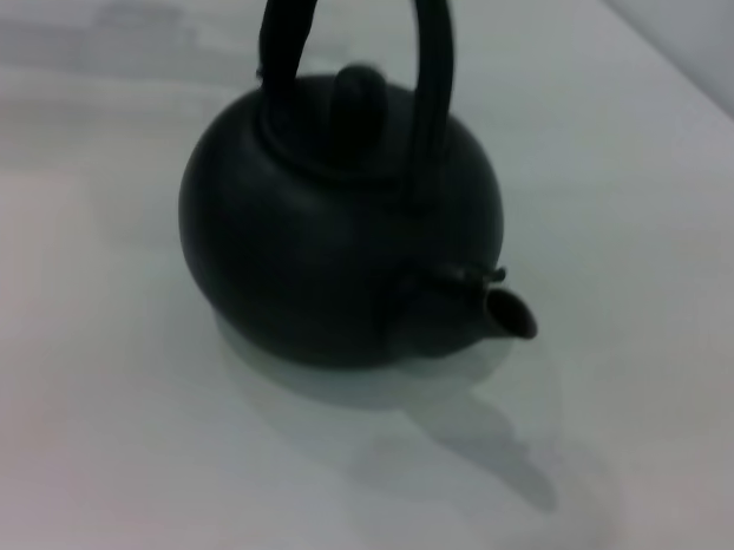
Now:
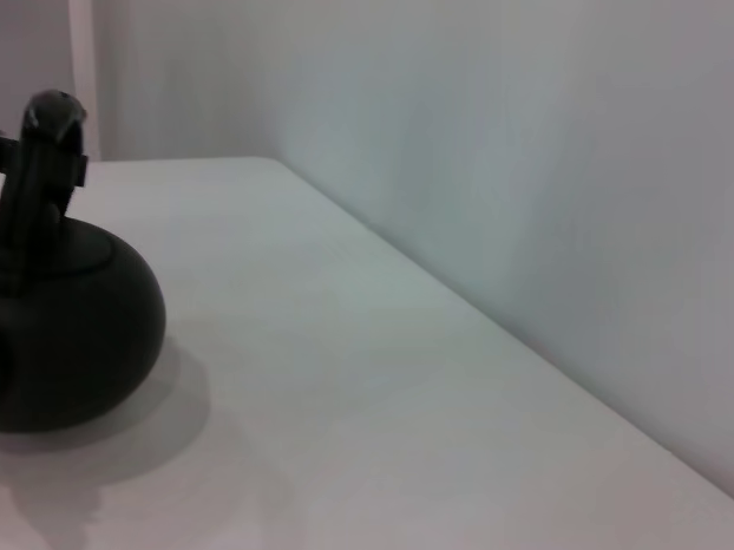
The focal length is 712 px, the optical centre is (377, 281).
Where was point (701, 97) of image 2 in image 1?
out of view
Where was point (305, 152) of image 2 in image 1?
out of view
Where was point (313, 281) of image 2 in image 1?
[596, 125]
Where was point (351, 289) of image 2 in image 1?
[644, 143]
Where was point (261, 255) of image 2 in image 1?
[532, 81]
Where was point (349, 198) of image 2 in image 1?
[645, 20]
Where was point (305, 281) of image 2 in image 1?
[586, 123]
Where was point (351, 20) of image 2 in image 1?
out of view
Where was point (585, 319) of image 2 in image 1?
out of view
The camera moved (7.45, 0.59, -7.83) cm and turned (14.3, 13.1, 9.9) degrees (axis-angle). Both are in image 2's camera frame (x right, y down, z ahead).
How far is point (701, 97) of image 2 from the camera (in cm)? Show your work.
Same point in image 1: out of view, so can't triangulate
Depth ≈ 39.1 cm
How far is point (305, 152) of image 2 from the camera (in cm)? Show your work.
Same point in image 1: out of view, so can't triangulate
Depth ≈ 76.7 cm
